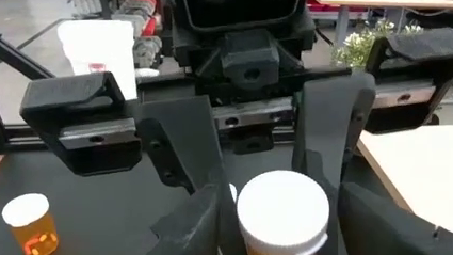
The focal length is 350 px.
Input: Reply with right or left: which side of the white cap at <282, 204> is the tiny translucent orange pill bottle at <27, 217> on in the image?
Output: Left.
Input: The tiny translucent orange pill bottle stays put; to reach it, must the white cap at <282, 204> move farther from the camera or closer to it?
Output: Farther.
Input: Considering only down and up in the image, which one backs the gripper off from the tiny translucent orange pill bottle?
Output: Up.
